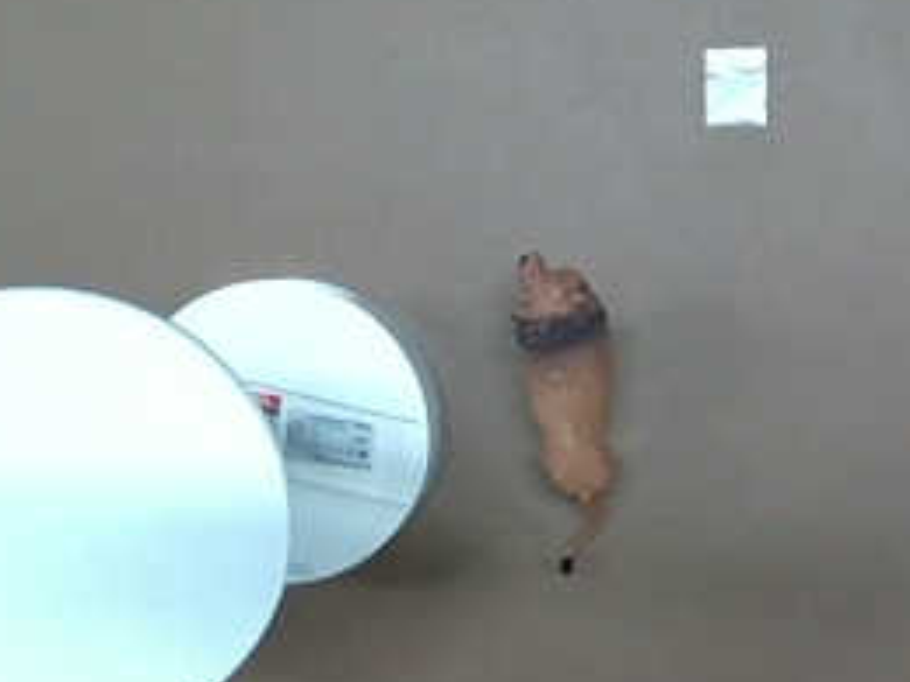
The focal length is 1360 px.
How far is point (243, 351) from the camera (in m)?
0.515
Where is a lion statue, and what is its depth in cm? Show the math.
Location: (568, 382)
Opposite edges: (529, 415), (612, 401)
Apparent size = sqrt((612 - 529)**2 + (415 - 401)**2) = 84 px
True size ~ 3.1 cm
Distance = focal length * true size / apparent size = 1360 * 3.1 / 84 = 50.2 cm
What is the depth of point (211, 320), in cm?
51.1
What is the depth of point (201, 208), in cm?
54.0
